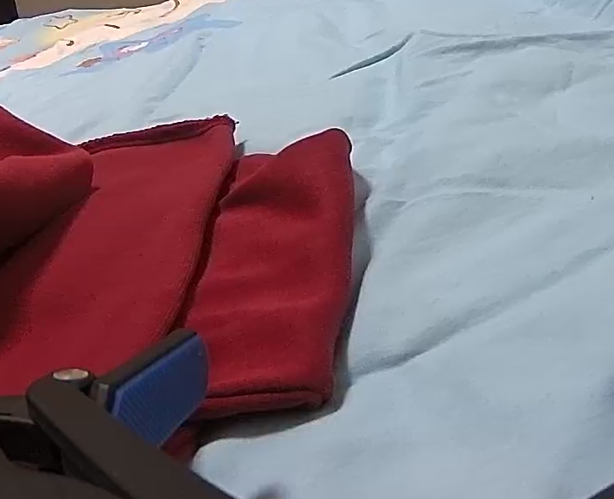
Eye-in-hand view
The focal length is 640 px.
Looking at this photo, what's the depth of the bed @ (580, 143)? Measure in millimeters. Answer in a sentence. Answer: Measured from the camera, the bed @ (580, 143) is 260 mm away.
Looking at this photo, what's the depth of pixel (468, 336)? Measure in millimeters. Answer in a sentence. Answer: Measured from the camera, pixel (468, 336) is 200 mm away.
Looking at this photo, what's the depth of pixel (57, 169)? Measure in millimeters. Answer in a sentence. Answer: Measured from the camera, pixel (57, 169) is 293 mm away.
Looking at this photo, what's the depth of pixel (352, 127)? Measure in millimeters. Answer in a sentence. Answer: Measured from the camera, pixel (352, 127) is 381 mm away.
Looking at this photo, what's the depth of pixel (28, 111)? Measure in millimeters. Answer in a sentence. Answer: Measured from the camera, pixel (28, 111) is 669 mm away.
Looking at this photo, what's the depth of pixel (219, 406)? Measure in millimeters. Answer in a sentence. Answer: Measured from the camera, pixel (219, 406) is 189 mm away.
